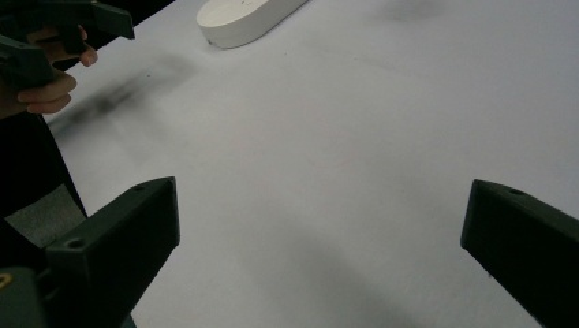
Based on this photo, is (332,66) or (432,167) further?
(332,66)

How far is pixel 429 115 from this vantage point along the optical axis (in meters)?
0.204

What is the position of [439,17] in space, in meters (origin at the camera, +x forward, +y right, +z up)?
(0.264, 0.135, 0.133)

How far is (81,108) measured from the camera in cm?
38.5

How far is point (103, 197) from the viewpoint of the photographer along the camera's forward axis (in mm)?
264

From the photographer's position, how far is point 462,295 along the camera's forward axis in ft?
0.454

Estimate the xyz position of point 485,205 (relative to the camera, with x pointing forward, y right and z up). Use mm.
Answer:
(83, 56, -12)

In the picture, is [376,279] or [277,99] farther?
[277,99]

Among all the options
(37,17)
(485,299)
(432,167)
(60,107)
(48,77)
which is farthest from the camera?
(60,107)

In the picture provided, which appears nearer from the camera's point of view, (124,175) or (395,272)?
(395,272)

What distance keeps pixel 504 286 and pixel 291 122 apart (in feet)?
0.609

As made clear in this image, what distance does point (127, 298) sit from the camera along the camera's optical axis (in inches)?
2.42

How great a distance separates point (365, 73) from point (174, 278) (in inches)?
8.44

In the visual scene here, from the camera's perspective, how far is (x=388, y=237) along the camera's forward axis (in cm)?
16.5

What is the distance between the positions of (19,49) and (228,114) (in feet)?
0.510

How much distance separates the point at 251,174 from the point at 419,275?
0.130 m

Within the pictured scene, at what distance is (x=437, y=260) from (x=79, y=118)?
41.8 centimetres

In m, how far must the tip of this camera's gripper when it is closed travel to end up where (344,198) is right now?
0.081

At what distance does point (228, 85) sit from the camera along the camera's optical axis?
30.6cm

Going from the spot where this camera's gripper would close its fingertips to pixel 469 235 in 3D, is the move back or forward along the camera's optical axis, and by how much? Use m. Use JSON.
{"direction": "back", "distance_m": 0.021}

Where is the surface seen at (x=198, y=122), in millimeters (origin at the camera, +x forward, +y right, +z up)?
(284, -86, 41)

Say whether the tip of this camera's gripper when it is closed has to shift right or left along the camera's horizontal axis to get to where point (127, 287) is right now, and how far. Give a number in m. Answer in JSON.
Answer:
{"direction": "left", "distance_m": 0.043}

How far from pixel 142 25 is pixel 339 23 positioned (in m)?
0.364

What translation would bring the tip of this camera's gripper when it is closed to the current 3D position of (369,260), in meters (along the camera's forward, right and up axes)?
(0.049, 0.035, -0.044)

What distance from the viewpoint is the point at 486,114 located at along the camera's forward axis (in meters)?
0.190

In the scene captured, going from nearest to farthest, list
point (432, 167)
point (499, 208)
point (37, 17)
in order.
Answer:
point (499, 208), point (432, 167), point (37, 17)

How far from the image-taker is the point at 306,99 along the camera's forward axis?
0.255 metres
